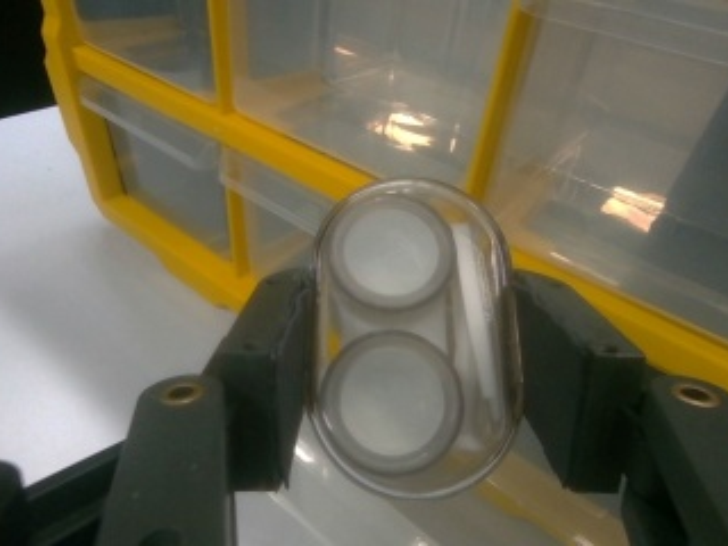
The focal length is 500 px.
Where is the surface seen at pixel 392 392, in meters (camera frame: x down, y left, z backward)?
(0.019, -0.004, -0.078)

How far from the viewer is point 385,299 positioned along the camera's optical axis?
81mm

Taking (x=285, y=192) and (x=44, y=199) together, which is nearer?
(x=285, y=192)

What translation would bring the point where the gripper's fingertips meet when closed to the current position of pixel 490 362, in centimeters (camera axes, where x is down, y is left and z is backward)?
(0.8, -1.2, 3.2)

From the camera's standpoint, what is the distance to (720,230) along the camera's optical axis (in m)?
0.12

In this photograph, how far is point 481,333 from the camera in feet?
0.27

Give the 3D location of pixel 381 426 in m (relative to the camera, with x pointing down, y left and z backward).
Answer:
(0.024, -0.003, -0.078)

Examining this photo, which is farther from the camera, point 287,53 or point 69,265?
point 69,265

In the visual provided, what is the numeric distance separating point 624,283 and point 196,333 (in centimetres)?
21.8

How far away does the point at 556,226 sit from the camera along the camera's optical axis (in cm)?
15.1

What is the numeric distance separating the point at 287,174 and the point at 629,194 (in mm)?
128

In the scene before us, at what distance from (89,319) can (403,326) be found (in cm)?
25.4

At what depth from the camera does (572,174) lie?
0.464ft

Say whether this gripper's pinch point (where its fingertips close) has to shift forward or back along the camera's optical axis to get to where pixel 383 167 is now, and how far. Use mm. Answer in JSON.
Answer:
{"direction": "forward", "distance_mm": 70}

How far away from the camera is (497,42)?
0.14 m

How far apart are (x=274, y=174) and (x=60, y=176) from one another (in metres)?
0.26

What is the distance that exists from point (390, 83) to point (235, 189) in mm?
92

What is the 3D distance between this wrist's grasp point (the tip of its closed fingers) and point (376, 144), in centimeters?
8.7

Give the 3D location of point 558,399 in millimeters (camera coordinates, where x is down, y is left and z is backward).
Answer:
(19, -29, -74)

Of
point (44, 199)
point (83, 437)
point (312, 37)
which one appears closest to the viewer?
point (312, 37)

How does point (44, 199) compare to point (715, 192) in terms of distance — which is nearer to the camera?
point (715, 192)

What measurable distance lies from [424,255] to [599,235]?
85 millimetres

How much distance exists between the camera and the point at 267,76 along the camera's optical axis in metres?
0.20

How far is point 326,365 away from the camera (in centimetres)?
8.4

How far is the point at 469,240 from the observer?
88 mm

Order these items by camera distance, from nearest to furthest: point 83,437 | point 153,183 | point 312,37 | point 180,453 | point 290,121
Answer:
point 180,453 < point 312,37 < point 290,121 < point 83,437 < point 153,183

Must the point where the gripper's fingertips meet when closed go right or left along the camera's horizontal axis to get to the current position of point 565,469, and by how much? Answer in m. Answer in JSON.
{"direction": "right", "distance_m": 0.020}
